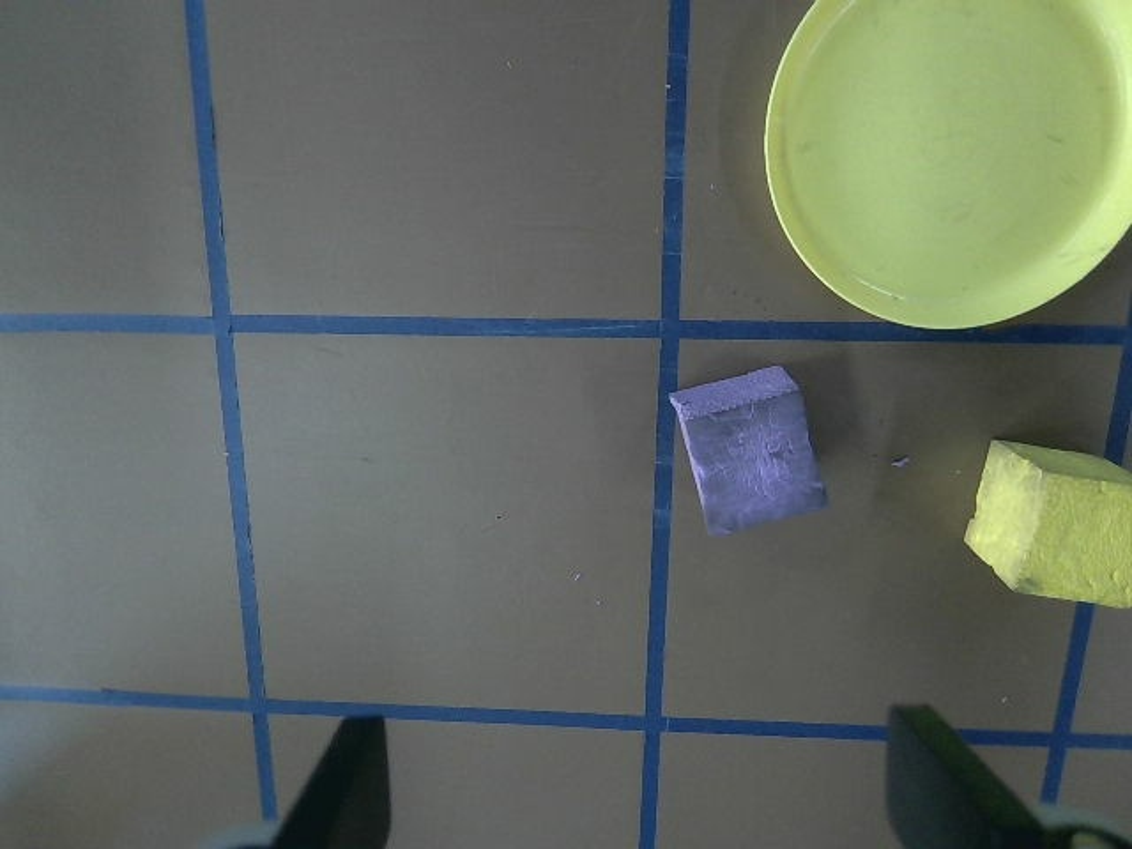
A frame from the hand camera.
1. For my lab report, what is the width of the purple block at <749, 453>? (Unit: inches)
About 2.3 in
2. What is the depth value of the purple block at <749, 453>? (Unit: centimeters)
About 39.2 cm
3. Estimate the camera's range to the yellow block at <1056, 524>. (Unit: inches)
About 15.2 in
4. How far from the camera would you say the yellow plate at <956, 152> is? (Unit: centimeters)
About 40.0 cm
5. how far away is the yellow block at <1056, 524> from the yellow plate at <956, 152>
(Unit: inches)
About 7.3 in
